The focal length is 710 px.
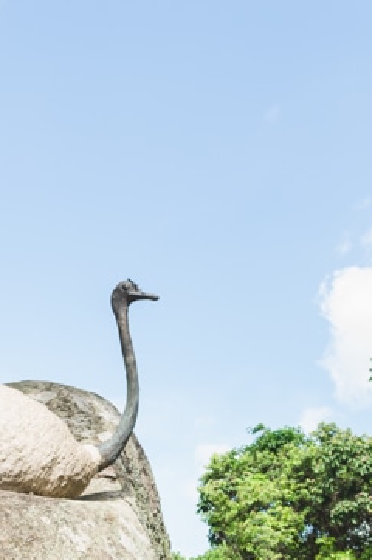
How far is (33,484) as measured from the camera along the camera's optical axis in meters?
4.01

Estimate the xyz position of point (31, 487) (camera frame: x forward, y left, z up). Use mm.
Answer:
(4012, 899, -1211)

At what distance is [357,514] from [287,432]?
171 inches

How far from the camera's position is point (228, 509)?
683 inches

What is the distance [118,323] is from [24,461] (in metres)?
1.82

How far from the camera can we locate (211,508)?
1947 centimetres

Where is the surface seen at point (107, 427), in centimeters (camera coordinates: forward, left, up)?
(608, 68, -129)

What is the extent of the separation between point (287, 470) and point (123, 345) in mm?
14632

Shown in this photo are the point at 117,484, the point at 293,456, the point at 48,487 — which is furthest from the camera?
the point at 293,456

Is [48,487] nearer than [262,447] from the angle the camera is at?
Yes

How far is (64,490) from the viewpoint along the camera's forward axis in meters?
4.24

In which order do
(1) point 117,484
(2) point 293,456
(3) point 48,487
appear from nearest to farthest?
(3) point 48,487 < (1) point 117,484 < (2) point 293,456

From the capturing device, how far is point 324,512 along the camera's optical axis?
60.5 ft

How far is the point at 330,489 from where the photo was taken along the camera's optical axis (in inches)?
716

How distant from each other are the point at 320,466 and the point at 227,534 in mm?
3363

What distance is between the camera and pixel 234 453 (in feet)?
68.4

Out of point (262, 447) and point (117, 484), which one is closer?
point (117, 484)

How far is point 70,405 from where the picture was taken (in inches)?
248

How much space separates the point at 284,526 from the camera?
52.0 feet

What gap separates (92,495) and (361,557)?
14.5 meters

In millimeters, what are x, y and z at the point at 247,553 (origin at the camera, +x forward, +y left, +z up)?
(16542, -1501, -6721)

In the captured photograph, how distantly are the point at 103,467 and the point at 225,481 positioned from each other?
49.2ft
